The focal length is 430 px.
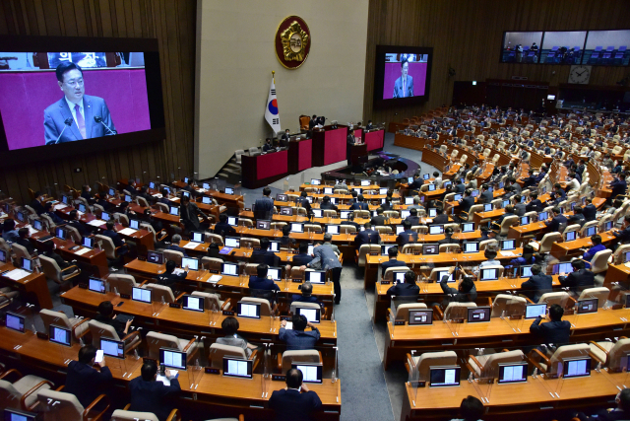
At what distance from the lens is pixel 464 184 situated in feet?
41.7

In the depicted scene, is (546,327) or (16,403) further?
(546,327)

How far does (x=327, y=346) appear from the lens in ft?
18.0

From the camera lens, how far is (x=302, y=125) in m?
18.6

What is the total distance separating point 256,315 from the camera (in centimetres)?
584

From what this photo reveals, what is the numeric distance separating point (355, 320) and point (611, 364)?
3482 mm

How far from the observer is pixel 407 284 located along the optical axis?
6.32 m

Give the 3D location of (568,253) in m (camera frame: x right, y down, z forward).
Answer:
(4.97, 0.85, 8.44)

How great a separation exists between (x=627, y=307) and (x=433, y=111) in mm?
22663

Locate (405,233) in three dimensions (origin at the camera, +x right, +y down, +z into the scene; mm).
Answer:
(1773, 446, 8461)

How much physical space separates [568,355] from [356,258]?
470 centimetres

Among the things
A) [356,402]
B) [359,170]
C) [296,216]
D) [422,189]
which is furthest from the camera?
[359,170]

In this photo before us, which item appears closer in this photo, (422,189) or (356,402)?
(356,402)

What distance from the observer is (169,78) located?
14.2 metres

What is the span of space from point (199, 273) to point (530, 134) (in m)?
19.1

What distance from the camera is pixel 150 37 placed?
13328mm

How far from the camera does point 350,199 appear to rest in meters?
12.0

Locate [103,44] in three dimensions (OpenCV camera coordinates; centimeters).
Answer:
(-585, -458, 1191)

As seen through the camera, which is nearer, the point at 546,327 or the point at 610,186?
the point at 546,327

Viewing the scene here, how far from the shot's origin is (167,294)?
614 centimetres

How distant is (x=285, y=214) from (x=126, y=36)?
24.8ft

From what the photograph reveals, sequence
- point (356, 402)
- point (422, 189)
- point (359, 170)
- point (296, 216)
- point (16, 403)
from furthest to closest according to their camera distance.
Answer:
point (359, 170) → point (422, 189) → point (296, 216) → point (356, 402) → point (16, 403)

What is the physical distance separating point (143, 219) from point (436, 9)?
22774 millimetres
